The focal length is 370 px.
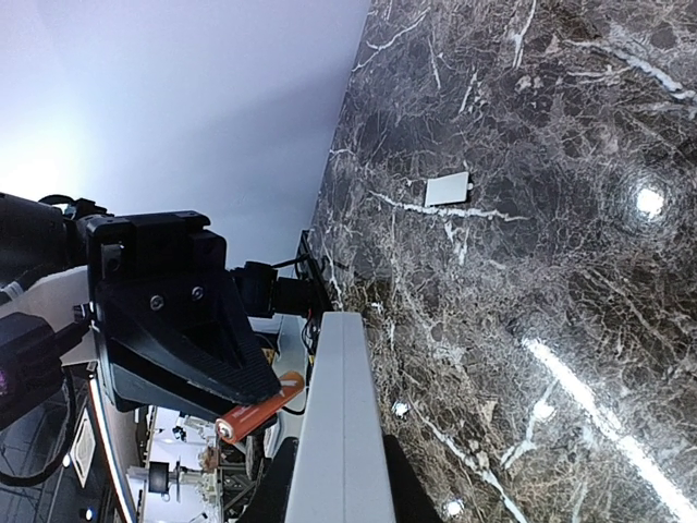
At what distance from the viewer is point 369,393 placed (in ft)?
0.326

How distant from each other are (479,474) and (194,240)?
22.5cm

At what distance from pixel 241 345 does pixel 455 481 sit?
0.640ft

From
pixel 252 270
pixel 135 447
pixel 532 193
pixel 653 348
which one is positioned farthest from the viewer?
pixel 135 447

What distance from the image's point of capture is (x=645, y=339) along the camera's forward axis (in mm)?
126

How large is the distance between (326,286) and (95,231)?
18.44 inches

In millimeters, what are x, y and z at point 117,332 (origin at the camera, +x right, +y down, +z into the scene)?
(-92, 29, 136)

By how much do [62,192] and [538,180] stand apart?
83.6 cm

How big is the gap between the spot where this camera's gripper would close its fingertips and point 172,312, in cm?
9.7

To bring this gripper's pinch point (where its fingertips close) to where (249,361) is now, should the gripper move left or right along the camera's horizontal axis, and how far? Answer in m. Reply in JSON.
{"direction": "left", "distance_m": 0.034}

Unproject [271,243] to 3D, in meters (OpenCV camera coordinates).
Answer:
(-0.143, -0.041, 0.795)

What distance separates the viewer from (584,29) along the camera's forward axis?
16.3 cm

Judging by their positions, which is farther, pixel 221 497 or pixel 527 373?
pixel 221 497

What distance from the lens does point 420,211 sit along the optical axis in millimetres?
341

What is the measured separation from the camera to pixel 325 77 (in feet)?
2.169

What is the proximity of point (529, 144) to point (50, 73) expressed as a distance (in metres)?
0.827

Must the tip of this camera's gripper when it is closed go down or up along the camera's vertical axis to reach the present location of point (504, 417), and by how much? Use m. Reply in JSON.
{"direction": "down", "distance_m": 0.044}

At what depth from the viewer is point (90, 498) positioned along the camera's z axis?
375.5 cm

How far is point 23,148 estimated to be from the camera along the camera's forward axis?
57.2cm

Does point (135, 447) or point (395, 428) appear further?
point (135, 447)

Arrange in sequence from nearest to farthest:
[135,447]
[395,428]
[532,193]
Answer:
[532,193] → [395,428] → [135,447]

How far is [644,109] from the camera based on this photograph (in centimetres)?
13.1

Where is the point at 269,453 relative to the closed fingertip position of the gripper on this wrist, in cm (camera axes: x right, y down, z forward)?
(-16.2, 40.0, 70.0)

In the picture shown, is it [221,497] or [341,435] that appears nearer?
[341,435]

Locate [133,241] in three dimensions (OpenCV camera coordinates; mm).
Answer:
(-94, -10, 154)

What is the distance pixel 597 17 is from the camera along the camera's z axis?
0.152m

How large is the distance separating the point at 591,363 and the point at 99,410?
20.691 feet
